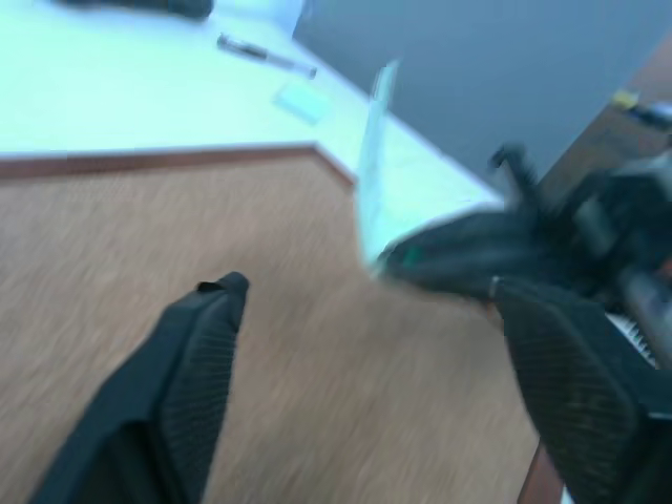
<question>Which sits in front relative to the camera, the spot at pixel (121, 19) or the spot at pixel (593, 393)?</question>
<answer>spot at pixel (593, 393)</answer>
<question>Compute the depth of the spot at pixel (467, 181) in camera coordinates. Answer in millimetres. Just the number.</question>
<answer>583</answer>
<question>Tell me the distance from the viewpoint to the spot at pixel (525, 169). Answer in millimetres. Just the number.</question>
<answer>182</answer>
